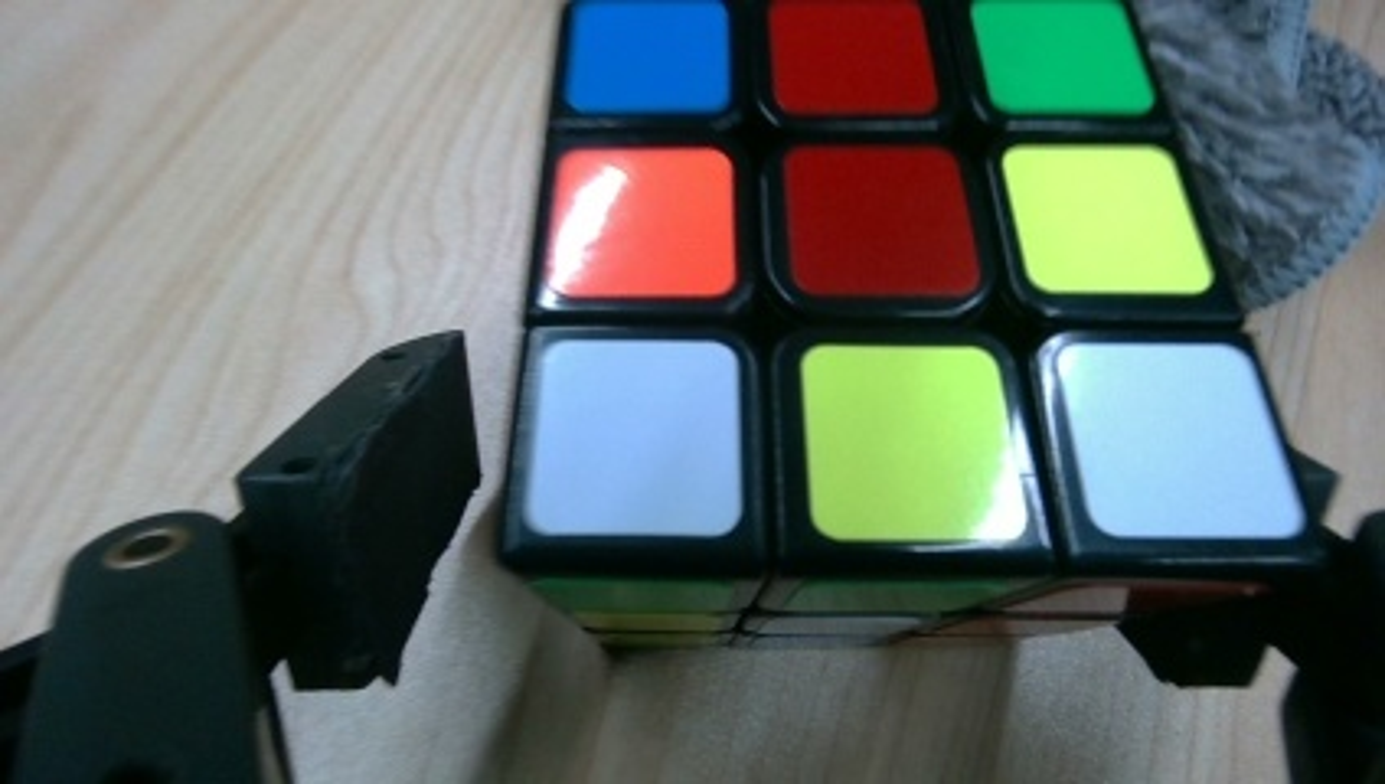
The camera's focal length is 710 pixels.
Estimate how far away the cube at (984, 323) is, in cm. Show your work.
Physical size ≈ 6.0 cm
Edges: (527, 323), (1239, 323)
Size in pixels = 1239 - 527 = 712 px
Distance = focal length · physical size / size in pixels = 710 · 6.0 / 712 = 6.0 cm
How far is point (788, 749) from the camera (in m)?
0.09
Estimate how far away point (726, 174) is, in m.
0.07
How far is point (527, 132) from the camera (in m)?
0.14
